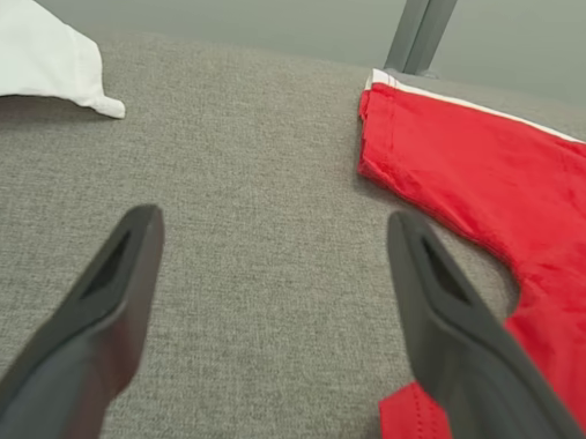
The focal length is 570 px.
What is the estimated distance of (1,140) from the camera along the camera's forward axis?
0.260 m

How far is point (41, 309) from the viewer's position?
0.652ft

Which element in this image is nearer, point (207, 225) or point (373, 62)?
point (207, 225)

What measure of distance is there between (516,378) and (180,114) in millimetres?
266

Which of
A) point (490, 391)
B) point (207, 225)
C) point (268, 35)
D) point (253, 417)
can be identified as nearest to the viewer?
point (490, 391)

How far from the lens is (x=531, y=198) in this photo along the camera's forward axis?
323mm

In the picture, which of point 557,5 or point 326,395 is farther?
point 557,5

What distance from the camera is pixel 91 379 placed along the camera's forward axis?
0.247 ft

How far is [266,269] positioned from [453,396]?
0.160m

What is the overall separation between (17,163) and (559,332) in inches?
9.67

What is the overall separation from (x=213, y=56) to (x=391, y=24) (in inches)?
16.73

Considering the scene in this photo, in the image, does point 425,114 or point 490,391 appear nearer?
point 490,391

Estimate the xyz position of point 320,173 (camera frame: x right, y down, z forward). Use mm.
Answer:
(14, -24, 299)

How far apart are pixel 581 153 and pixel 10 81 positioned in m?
0.342

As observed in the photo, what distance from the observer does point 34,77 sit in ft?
0.886

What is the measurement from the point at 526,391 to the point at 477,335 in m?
0.010

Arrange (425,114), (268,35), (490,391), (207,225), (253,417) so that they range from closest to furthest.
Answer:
1. (490,391)
2. (253,417)
3. (207,225)
4. (425,114)
5. (268,35)

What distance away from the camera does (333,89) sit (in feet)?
1.275

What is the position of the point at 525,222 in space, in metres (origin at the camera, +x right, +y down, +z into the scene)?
(0.122, 0.001, 0.304)

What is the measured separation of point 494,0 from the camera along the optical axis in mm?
756

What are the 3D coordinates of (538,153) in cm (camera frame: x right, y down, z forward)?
(15.4, -4.2, 36.0)

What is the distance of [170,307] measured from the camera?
212mm

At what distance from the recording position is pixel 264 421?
19.0 cm
